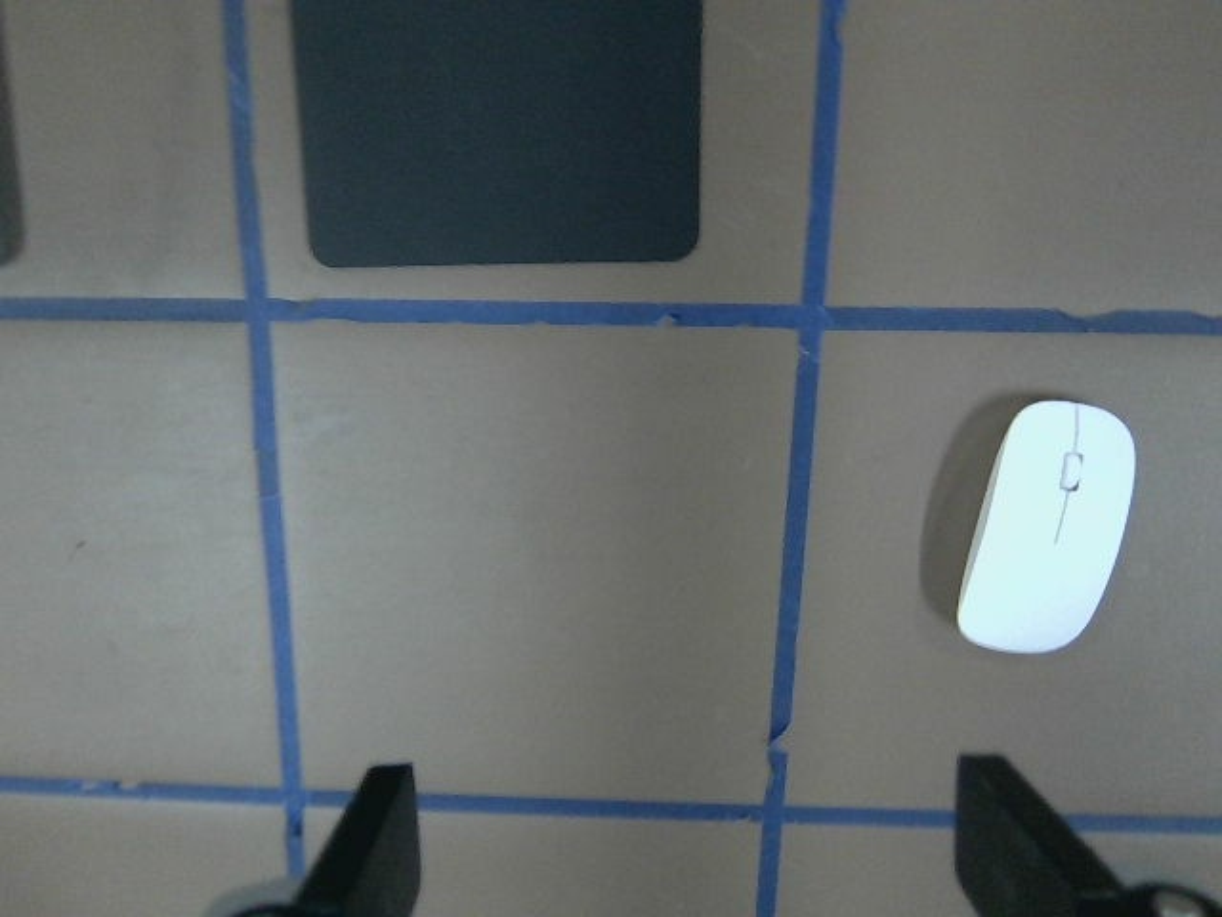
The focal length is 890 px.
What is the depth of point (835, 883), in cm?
44.5
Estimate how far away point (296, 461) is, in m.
0.401
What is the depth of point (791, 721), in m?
0.423
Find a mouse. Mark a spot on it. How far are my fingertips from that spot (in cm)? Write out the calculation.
Where the fingertips would meet: at (680, 778), depth ≈ 16.0 cm
Mouse: at (1054, 514), depth ≈ 37.0 cm
Forward = object depth - fingertip depth = 37.0 - 16.0 = 21.0 cm
Right of the fingertips ≈ 17.1 cm
Down from the fingertips ≈ -3.4 cm
Distance = √(forward² + right² + down²) = √(21.0² + 17.1² + (-3.4)²) = 27.3 cm
